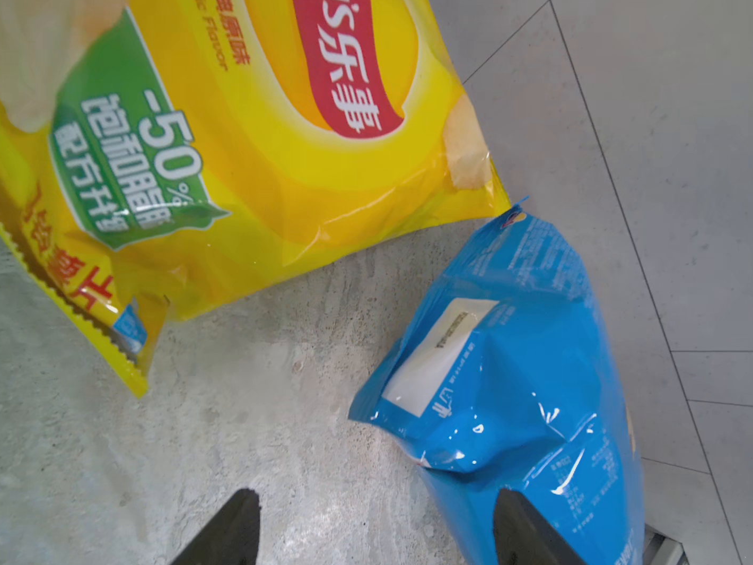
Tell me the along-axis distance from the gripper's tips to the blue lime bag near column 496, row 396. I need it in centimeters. 5
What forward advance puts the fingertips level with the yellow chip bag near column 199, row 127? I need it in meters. 0.05
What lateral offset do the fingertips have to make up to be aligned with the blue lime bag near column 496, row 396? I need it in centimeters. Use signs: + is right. 4
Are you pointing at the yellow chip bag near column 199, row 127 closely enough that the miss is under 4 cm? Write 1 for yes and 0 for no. 0
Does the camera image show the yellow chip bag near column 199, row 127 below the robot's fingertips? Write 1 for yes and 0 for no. 0
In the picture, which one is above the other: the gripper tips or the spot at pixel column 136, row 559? the gripper tips
